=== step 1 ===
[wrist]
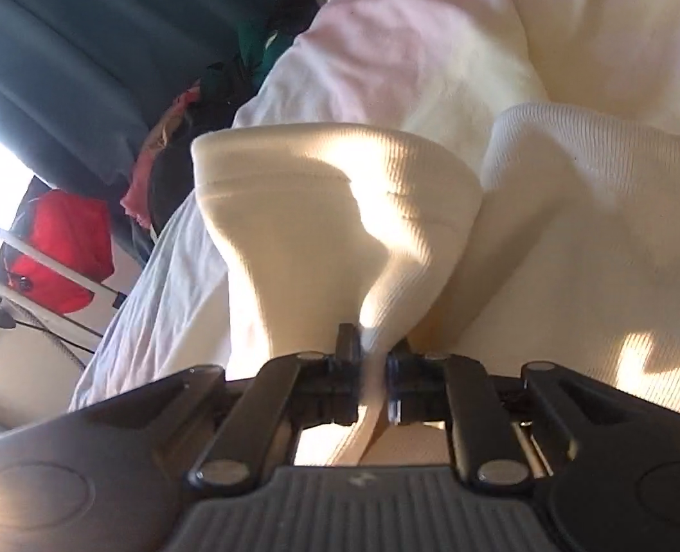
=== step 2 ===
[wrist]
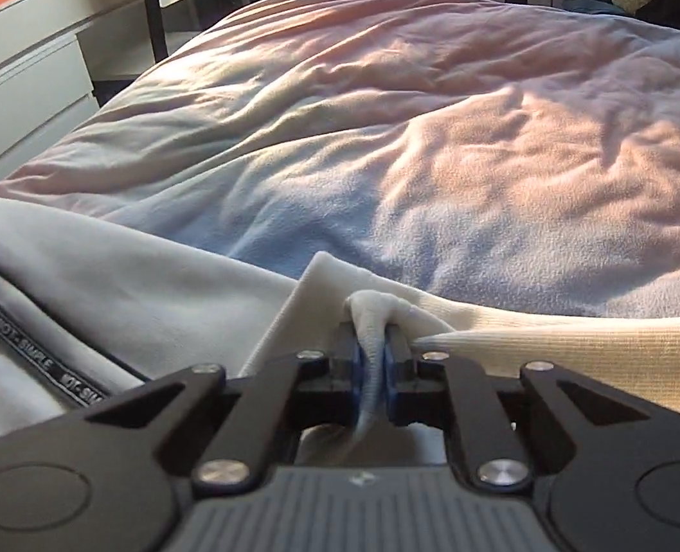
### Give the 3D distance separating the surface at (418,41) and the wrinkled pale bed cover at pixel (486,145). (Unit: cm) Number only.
16.4

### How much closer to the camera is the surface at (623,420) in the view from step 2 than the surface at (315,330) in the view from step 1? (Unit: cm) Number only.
6.8

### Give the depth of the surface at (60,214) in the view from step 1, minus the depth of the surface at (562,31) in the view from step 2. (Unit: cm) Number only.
70.8

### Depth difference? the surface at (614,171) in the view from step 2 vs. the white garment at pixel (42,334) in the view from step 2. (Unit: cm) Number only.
6.4

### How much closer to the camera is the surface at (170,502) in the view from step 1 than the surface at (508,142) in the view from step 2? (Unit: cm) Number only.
23.7

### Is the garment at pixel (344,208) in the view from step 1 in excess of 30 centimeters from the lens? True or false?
false

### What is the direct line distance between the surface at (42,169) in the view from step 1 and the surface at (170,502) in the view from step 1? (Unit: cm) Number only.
154.0

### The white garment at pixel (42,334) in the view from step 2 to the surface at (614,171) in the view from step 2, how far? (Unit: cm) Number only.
32.2

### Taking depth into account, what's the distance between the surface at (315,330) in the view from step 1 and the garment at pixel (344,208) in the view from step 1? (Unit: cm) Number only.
3.6

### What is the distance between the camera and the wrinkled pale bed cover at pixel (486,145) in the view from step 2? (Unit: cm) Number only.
28.9

